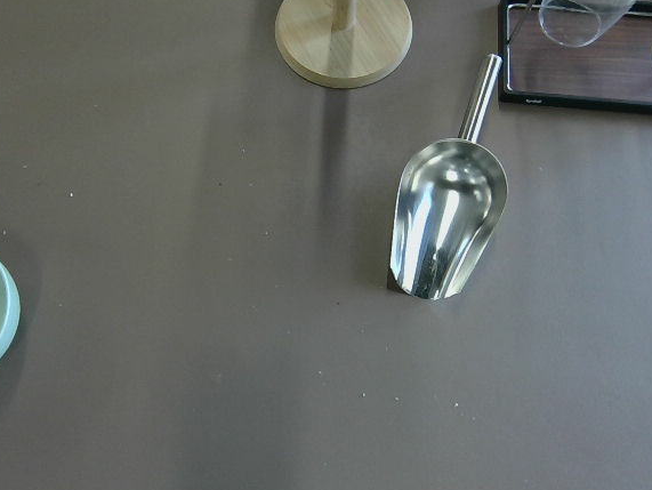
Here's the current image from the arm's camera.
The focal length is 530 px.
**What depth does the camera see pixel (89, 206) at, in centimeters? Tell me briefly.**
The distance from the camera to pixel (89, 206) is 52.5 centimeters.

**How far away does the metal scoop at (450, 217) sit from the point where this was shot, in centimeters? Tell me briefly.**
Looking through the camera, the metal scoop at (450, 217) is about 49.7 centimeters away.

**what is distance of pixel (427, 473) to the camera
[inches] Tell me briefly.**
Looking through the camera, pixel (427, 473) is about 17.9 inches away.

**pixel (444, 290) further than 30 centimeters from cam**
Yes.

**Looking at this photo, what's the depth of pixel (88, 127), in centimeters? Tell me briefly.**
The depth of pixel (88, 127) is 55.0 centimeters.

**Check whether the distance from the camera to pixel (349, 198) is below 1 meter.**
Yes.

